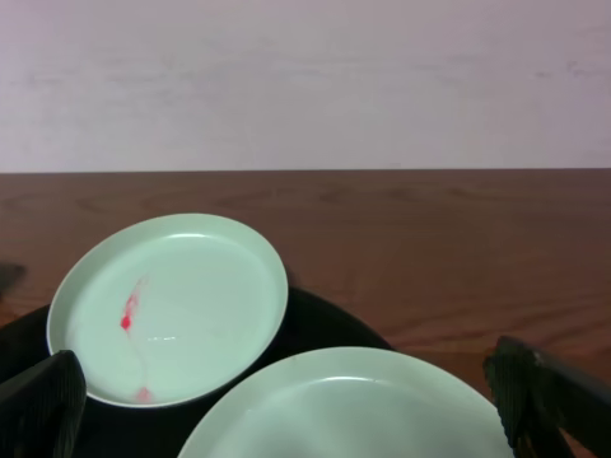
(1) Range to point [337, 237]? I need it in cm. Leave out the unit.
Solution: 46.1
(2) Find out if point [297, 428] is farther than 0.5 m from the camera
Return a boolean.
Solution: False
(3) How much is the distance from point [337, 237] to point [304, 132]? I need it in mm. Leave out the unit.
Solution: 190
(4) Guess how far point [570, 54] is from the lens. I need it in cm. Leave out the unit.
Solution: 53.8
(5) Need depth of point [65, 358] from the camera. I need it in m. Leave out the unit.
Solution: 0.087
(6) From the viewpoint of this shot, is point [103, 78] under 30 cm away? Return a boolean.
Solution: False
